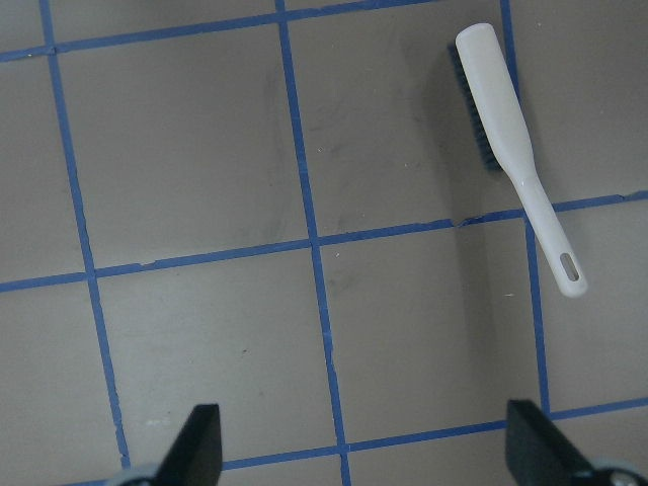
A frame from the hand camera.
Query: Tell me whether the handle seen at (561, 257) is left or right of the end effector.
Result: right
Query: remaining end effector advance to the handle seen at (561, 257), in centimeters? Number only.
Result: 28.3
